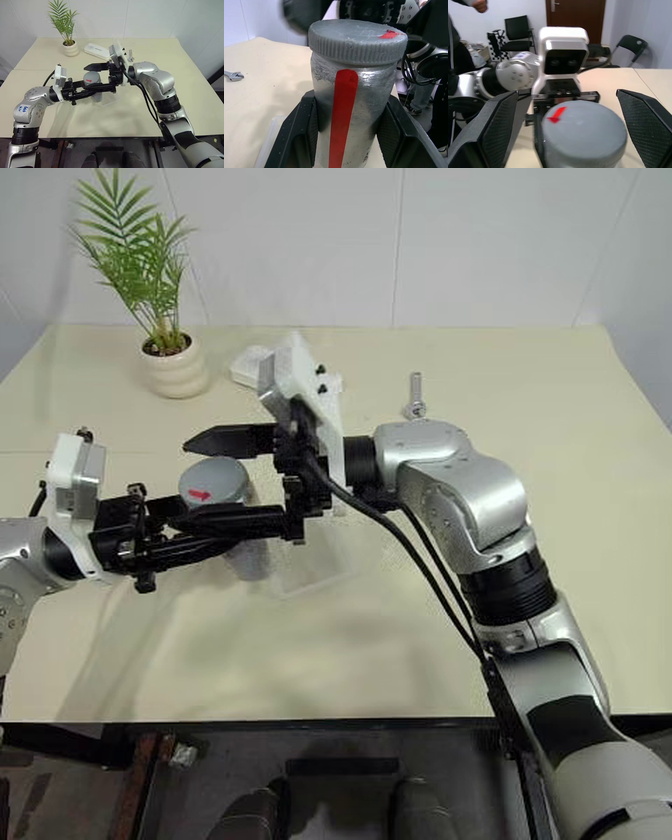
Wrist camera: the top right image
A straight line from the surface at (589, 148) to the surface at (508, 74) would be 19.9 centimetres long.
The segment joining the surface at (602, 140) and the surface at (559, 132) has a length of 2.3 centimetres.
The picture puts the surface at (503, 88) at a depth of 25.5 centimetres.
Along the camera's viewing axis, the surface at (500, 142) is 6.9 centimetres out.
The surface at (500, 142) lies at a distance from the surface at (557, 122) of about 3.1 centimetres.
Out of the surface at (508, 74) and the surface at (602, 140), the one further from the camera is the surface at (508, 74).
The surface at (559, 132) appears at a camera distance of 7.5 centimetres.
